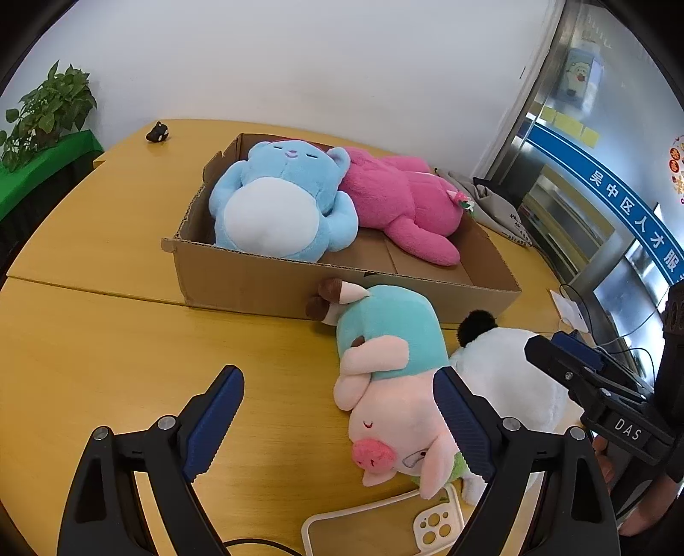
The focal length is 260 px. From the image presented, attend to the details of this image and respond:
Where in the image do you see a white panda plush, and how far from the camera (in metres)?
(505, 377), 0.188 metres

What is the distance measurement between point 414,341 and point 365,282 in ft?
0.25

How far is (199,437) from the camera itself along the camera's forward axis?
6.6cm

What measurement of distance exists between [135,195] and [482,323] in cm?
55.9

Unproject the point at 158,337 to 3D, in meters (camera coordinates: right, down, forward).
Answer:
(-0.181, 0.043, 0.218)

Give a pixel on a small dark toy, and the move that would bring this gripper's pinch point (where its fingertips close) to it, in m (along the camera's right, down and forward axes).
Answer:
(157, 131), offset (-0.476, -0.467, 0.341)

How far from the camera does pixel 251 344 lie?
0.25 metres

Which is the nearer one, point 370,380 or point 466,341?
point 370,380

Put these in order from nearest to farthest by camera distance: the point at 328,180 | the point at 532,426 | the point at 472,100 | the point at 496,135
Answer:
the point at 532,426 → the point at 328,180 → the point at 472,100 → the point at 496,135

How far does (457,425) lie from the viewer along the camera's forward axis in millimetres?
85

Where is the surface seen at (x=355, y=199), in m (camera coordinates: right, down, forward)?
(0.026, -0.136, 0.359)

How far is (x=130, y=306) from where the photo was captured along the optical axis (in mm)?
225

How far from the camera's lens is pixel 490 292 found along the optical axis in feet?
0.98

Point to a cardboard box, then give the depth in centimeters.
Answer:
(265, 286), 23.5 centimeters

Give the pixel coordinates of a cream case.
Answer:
[384,526]

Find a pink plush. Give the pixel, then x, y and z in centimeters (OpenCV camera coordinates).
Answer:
(402, 200), at (10.1, -14.7, 38.3)

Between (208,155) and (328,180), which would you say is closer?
(328,180)

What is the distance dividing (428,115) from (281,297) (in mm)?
951

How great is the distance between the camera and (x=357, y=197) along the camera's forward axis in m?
0.36

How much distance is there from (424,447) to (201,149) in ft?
2.28

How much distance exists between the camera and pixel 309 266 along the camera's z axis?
0.721 ft

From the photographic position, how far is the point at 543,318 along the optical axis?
1.538 ft

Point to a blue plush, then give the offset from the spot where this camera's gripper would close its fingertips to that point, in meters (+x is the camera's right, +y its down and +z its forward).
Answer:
(278, 200), offset (-0.058, -0.127, 0.112)
